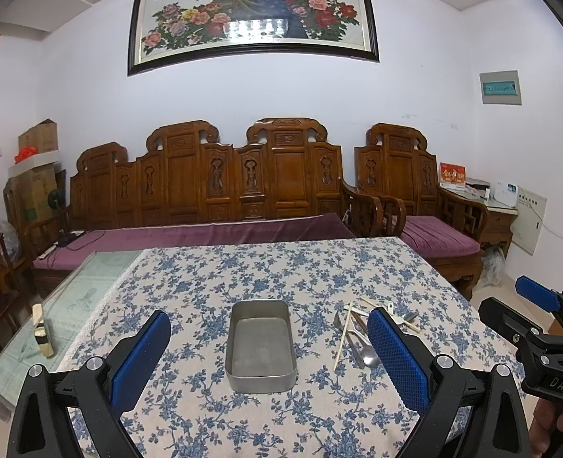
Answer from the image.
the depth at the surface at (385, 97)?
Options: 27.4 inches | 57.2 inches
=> 57.2 inches
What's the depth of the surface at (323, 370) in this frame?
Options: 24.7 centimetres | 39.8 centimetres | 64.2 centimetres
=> 39.8 centimetres
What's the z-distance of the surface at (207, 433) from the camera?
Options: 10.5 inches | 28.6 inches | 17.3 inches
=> 10.5 inches
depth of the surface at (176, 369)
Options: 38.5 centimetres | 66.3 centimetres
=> 38.5 centimetres
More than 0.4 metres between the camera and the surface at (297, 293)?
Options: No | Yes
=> Yes
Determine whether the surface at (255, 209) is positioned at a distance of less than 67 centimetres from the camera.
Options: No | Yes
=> No
